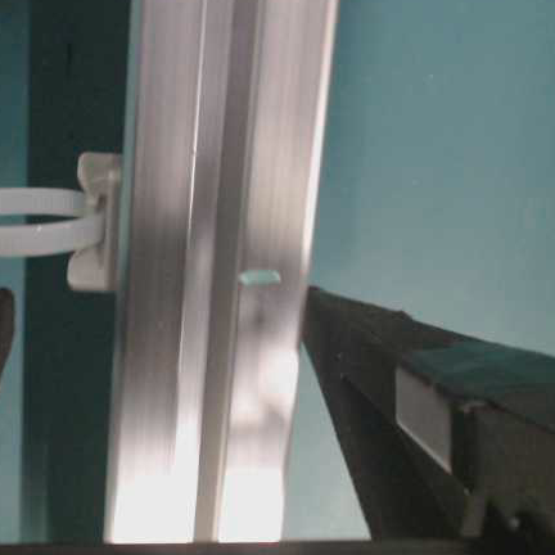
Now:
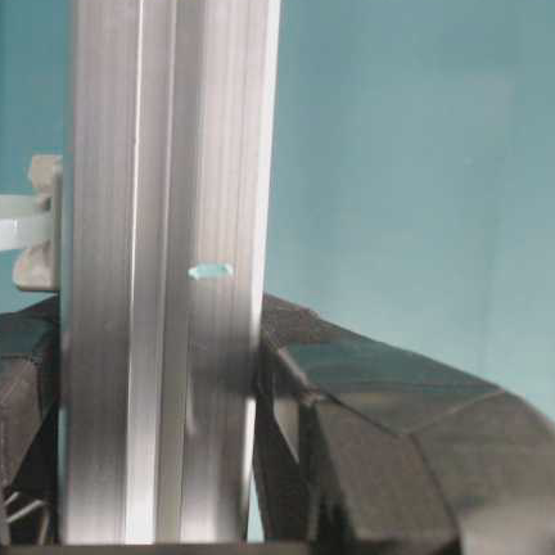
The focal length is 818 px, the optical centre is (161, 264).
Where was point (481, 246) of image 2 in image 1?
out of view
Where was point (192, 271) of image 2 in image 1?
moved
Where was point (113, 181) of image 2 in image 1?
moved
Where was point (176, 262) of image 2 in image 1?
moved
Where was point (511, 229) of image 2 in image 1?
out of view
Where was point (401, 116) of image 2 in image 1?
out of view
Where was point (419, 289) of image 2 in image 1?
out of view
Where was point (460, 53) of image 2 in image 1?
out of view
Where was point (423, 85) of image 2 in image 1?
out of view
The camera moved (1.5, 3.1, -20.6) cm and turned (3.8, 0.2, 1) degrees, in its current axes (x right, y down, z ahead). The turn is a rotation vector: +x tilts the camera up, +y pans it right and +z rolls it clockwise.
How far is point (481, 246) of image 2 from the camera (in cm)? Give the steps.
In image 1: out of view, so can't triangulate
Depth ≈ 36.3 cm
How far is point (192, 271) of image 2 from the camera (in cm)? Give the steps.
In image 1: it moved, so can't triangulate
Depth ≈ 11.8 cm
